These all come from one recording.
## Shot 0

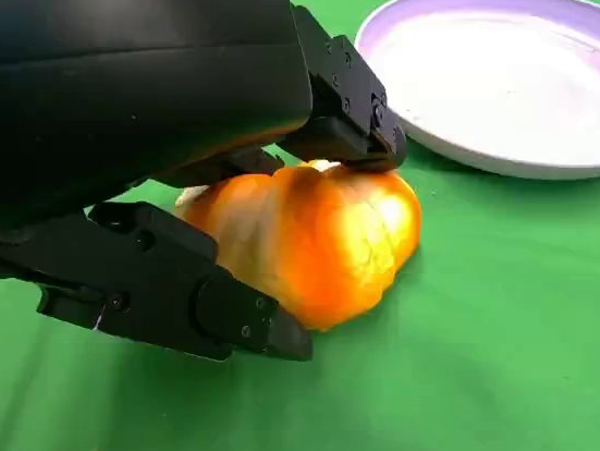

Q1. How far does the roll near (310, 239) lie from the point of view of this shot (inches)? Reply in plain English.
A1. From the viewpoint of this photo, the roll near (310, 239) is 5.2 inches away.

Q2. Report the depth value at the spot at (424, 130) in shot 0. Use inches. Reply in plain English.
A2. The camera depth at the spot at (424, 130) in shot 0 is 8.2 inches.

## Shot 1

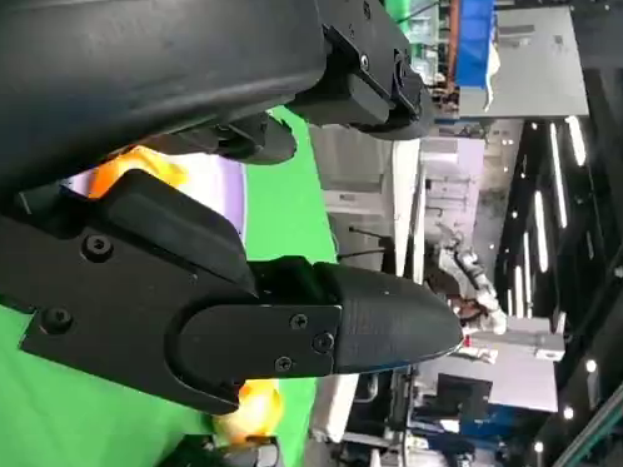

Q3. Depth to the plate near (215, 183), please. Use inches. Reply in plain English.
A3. In camera coordinates, the plate near (215, 183) has a depth of 15.4 inches.

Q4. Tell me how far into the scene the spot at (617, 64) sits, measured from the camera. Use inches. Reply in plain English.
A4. In camera coordinates, the spot at (617, 64) has a depth of 80.9 inches.

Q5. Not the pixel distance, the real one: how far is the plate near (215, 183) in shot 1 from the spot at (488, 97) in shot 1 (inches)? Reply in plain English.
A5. The segment joining the plate near (215, 183) in shot 1 and the spot at (488, 97) in shot 1 has a length of 38.8 inches.

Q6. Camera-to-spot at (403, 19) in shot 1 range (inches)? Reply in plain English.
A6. The spot at (403, 19) in shot 1 has a depth from the camera of 36.7 inches.

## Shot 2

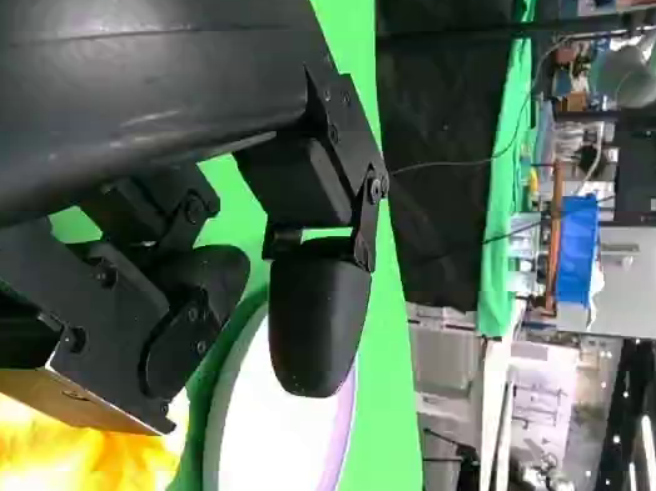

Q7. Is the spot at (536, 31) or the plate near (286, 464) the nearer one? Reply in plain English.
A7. For the spot at (536, 31) versus the plate near (286, 464), closer to the camera is the plate near (286, 464).

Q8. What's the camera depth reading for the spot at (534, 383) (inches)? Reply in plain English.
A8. From the viewpoint of this photo, the spot at (534, 383) is 256.0 inches away.

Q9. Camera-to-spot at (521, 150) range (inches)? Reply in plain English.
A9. In camera coordinates, the spot at (521, 150) has a depth of 42.7 inches.

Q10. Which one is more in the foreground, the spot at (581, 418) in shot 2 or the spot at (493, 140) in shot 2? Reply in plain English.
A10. Between the spot at (581, 418) in shot 2 and the spot at (493, 140) in shot 2, the lens is nearest to the spot at (493, 140) in shot 2.

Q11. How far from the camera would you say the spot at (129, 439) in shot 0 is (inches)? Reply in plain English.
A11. The spot at (129, 439) in shot 0 lies at roughly 5.7 inches from the camera.

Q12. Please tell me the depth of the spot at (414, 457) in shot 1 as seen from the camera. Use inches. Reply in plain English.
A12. The spot at (414, 457) in shot 1 is at a depth of 147.1 inches.

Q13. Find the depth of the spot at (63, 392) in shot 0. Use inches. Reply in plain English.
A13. The spot at (63, 392) in shot 0 has a depth from the camera of 6.1 inches.

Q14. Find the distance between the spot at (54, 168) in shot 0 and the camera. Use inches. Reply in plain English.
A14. The camera depth at the spot at (54, 168) in shot 0 is 2.3 inches.

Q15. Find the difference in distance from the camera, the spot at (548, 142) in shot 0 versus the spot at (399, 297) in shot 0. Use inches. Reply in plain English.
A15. The spot at (548, 142) in shot 0 sits deeper in the scene than the spot at (399, 297) in shot 0, by 2.0 inches.

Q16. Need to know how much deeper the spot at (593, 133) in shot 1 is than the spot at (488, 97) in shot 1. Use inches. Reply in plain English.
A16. The difference in camera distance, the spot at (593, 133) in shot 1 minus the spot at (488, 97) in shot 1, is 180.4 inches.

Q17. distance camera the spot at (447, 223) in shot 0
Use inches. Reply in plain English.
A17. The photo places the spot at (447, 223) in shot 0 at a depth of 7.7 inches.

